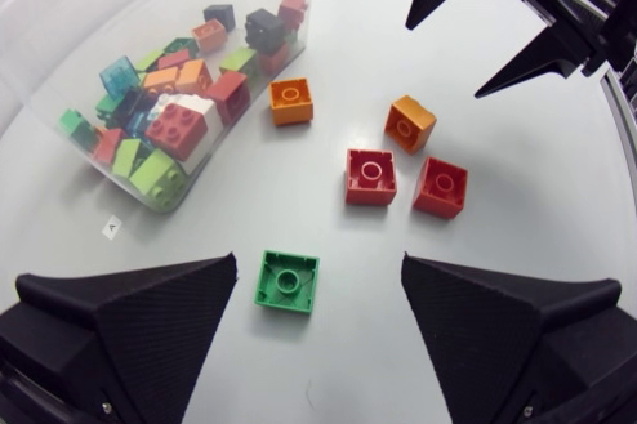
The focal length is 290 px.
- How far is the green brick near x=159, y=178 to the orange brick near x=292, y=101 in meters?
- Around 0.115 m.
- Could you tell me the width of the orange brick near x=292, y=101 in meters?
- Around 0.032 m.
- how far away is the green brick near x=159, y=178 from the camera in this shot
Answer in meters.
- Around 0.170 m.
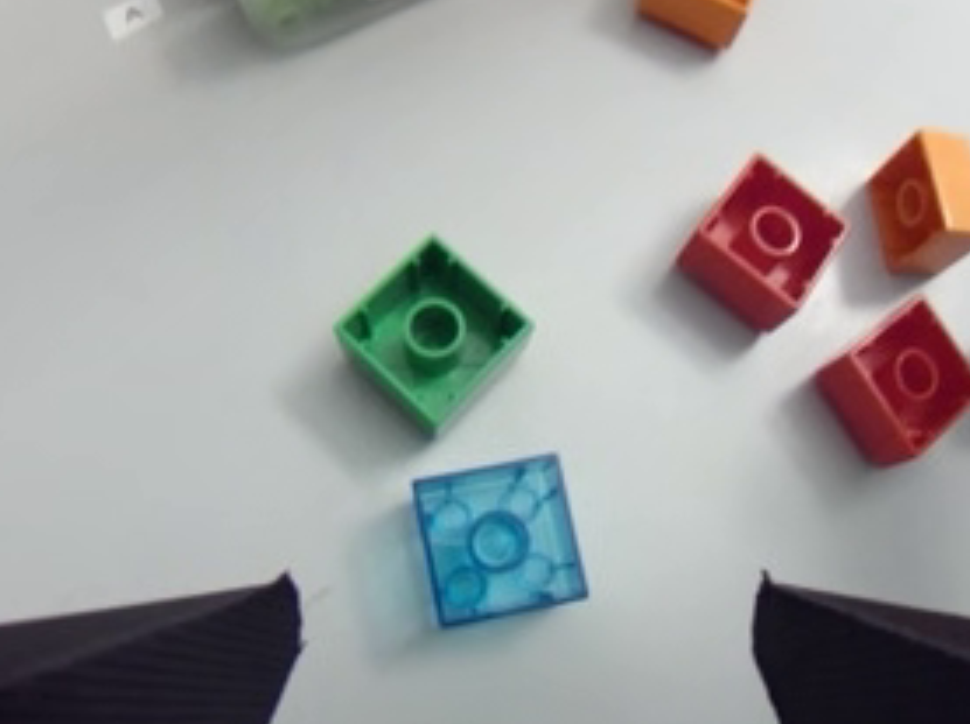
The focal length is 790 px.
- How far is the green brick near x=435, y=330 to the orange brick near x=926, y=190 in meters?
- Around 0.137 m.
- Could you tell me the width of the translucent blue brick near x=506, y=571 in meters?
- Around 0.032 m.
- how far away is the green brick near x=435, y=330 from the camera in this shot
Answer in meters.
- Around 0.183 m.
